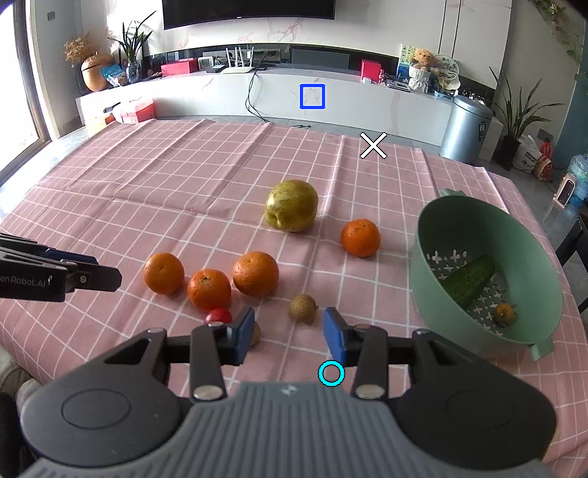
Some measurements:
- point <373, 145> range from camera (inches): 21.3
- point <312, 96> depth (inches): 60.1
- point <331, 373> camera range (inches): 9.0
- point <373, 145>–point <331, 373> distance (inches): 18.7
